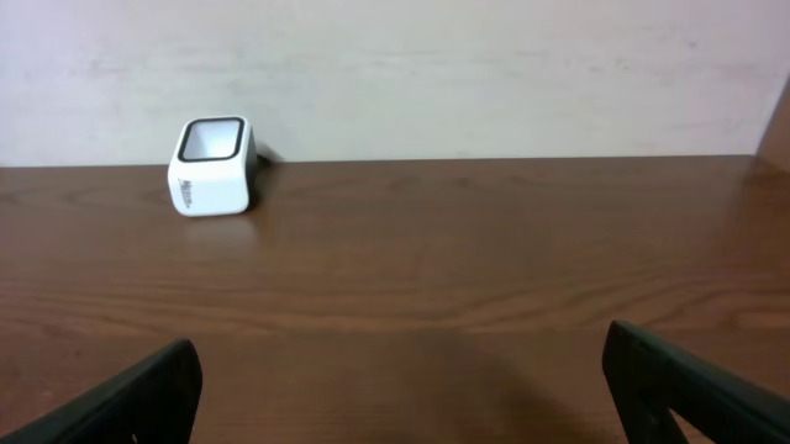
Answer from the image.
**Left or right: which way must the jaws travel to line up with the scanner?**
Left.

